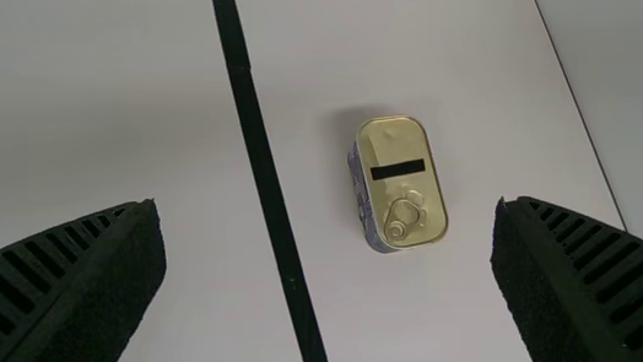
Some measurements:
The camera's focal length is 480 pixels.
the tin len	0.101 m
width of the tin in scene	0.064 m
